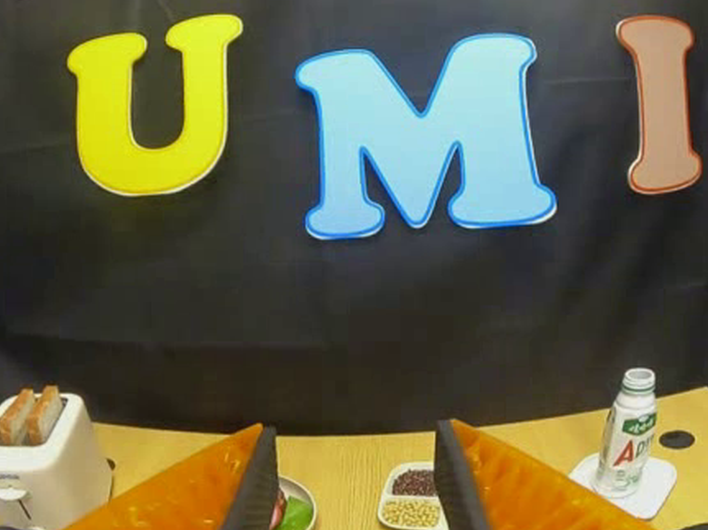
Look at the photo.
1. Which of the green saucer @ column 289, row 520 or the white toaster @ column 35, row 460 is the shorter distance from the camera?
The white toaster.
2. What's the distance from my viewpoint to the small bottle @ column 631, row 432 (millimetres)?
516 millimetres.
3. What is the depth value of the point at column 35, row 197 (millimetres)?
773 millimetres.
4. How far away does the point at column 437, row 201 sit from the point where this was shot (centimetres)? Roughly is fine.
74 centimetres.
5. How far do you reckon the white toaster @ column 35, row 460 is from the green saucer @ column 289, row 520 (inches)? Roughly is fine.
11 inches.
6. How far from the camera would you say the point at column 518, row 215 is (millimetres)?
736 millimetres.
